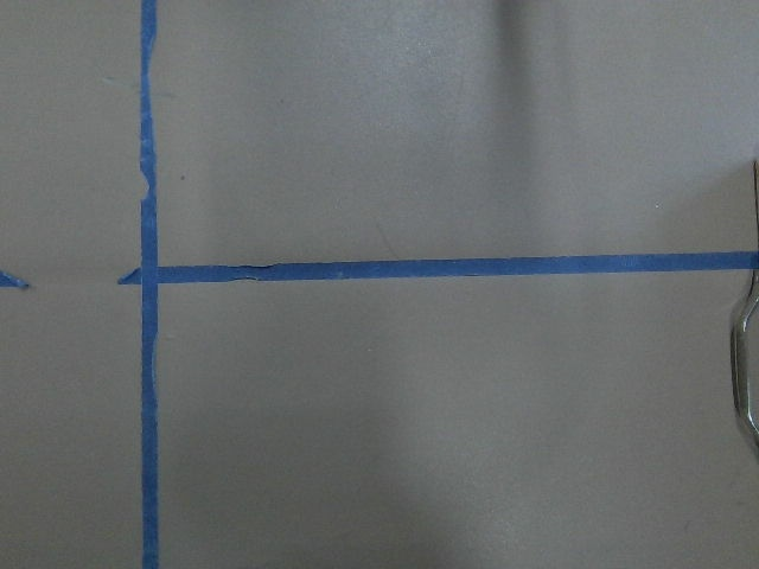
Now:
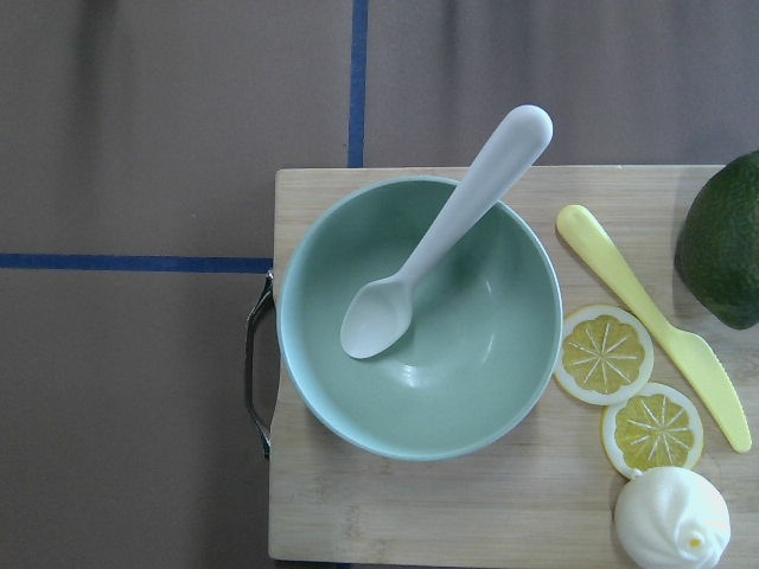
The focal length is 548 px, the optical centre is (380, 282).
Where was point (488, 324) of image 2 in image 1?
out of view
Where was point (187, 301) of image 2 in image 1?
[655, 305]
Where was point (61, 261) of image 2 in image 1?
[500, 266]
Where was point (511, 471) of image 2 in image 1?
out of view
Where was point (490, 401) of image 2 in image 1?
out of view
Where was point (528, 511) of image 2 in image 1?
out of view
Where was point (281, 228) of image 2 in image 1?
out of view
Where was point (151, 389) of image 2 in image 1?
[620, 406]
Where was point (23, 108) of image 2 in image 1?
[437, 90]
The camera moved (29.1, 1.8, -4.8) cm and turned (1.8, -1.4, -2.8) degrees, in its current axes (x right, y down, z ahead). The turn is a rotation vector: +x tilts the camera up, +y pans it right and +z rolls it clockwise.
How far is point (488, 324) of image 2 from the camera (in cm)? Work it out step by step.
Same point in image 1: out of view, so can't triangulate
Depth ~ 30.0 cm
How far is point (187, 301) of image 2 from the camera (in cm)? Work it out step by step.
Same point in image 1: (655, 305)
Lens distortion: small
Without the rotation = (655, 305) rotated by (-1.8, 1.4, 2.8) degrees = (671, 337)
Parallax in x = 671 - 187 = 484 px
Pixels from centre = 671 - 380 = 291 px
Depth = (focal length * move right - pixels from centre * move ahead) / parallax = (548 * 29.1 - 291 * (-4.8)) / 484 = (15946.8 - (-1396.8)) / 484 = 17343.6 / 484 = 35.8 cm
